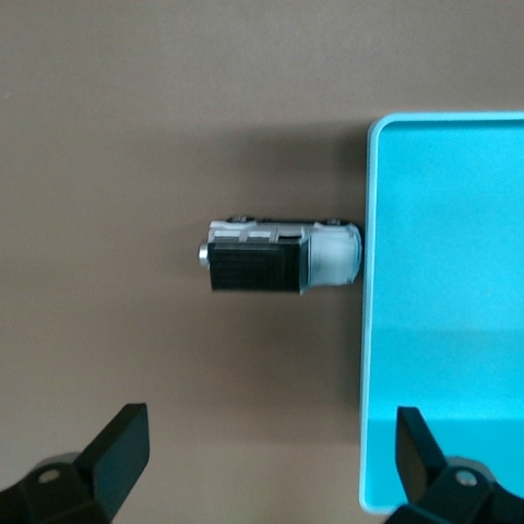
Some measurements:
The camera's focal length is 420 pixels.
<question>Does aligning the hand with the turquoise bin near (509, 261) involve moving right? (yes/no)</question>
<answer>yes</answer>
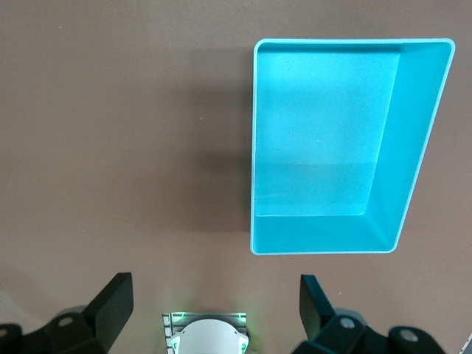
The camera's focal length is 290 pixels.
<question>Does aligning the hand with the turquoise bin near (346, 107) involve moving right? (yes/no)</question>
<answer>yes</answer>
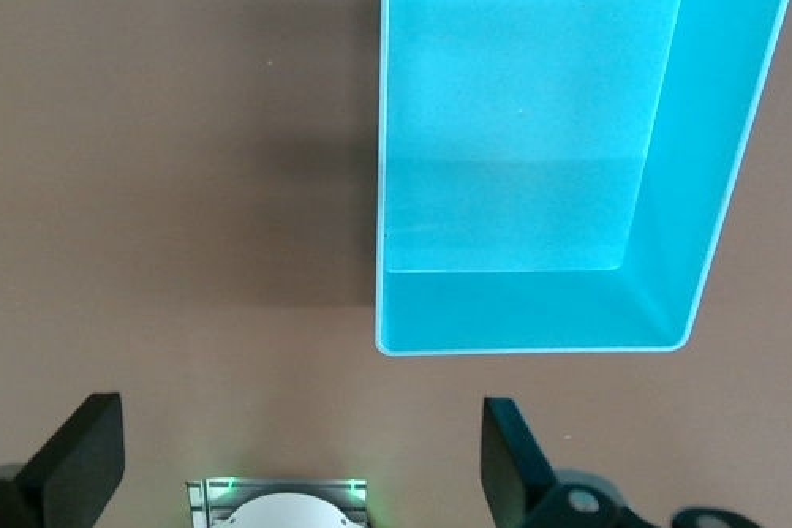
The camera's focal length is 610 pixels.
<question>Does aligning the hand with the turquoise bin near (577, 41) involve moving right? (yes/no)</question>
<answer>yes</answer>
